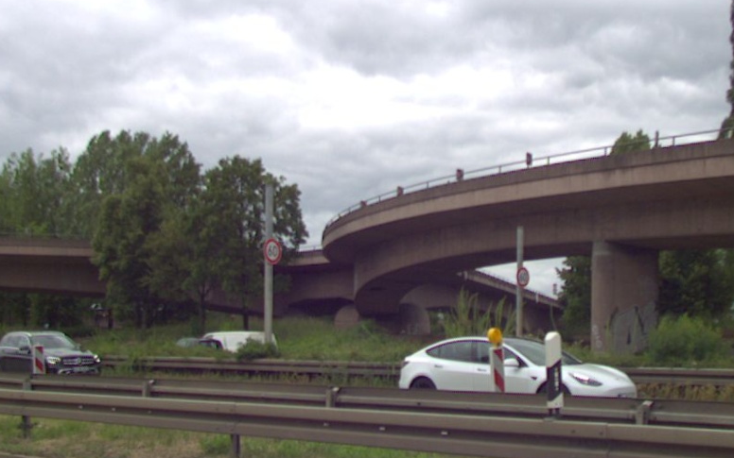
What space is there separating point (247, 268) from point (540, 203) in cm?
2230

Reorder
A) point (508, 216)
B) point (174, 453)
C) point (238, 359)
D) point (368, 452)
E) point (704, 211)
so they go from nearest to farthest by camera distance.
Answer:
point (368, 452) < point (174, 453) < point (238, 359) < point (704, 211) < point (508, 216)

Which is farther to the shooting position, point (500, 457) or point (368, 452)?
point (368, 452)

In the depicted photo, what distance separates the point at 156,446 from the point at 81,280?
68.4m

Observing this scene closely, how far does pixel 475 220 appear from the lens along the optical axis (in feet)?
147

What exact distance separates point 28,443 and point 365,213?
136ft

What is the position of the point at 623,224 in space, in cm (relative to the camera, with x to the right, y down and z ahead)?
(1004, -13, 3724)

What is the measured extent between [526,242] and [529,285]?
300 inches

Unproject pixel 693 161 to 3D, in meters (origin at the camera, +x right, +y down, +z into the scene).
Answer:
(10.93, -2.15, 32.11)

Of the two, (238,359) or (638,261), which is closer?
(238,359)

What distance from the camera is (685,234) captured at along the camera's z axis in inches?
1371

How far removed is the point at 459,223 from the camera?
4658 cm

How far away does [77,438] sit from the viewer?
1121 cm

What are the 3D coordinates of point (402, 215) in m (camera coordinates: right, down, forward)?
(1.80, -0.60, 47.71)

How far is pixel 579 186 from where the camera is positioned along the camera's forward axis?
3603 centimetres

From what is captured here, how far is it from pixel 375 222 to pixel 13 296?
127ft

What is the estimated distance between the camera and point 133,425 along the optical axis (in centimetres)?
1012

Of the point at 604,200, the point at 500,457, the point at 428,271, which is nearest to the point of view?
the point at 500,457

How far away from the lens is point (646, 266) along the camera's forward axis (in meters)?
39.1

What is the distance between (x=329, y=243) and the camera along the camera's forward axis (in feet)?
205

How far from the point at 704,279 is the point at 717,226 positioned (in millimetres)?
21193

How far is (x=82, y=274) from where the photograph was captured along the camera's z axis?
7589 centimetres

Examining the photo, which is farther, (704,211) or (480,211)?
(480,211)
